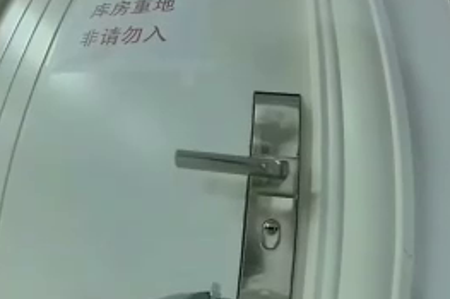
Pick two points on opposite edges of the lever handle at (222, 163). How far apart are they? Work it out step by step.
True size ~ 13.3 cm
Opposite edges: (174, 159), (288, 170)
Apparent size = sqrt((288 - 174)**2 + (170 - 159)**2) = 115 px
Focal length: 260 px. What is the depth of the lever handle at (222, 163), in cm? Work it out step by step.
Distance = focal length * true size / apparent size = 260 * 13.3 / 115 = 30.1 cm
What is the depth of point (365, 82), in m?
0.324
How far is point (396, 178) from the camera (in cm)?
28.2
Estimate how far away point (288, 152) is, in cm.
35.4
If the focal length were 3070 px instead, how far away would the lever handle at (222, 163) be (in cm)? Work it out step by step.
Distance = focal length * true size / apparent size = 3070 * 13.3 / 115 = 355.1 cm
